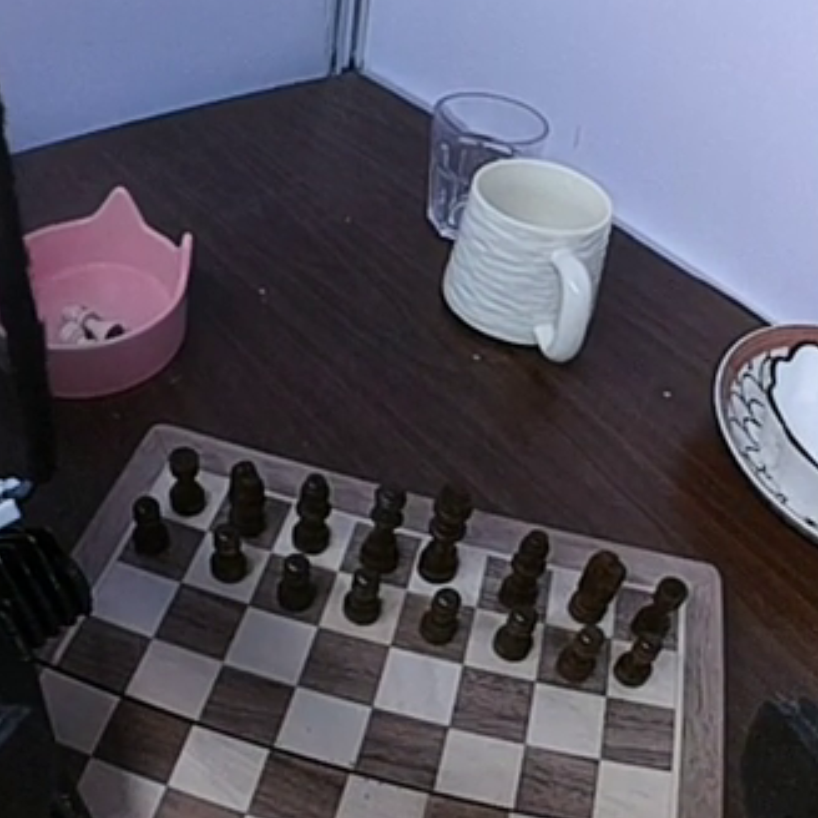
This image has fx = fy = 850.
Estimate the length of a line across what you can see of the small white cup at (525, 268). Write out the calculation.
Real size ≈ 12.2 cm
Opposite edges: (504, 341), (556, 166)
Apparent size = √((556 - 504)² + (341 - 166)²) = 183 px
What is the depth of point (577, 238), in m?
0.486
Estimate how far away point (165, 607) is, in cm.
32.8
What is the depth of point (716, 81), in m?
0.585
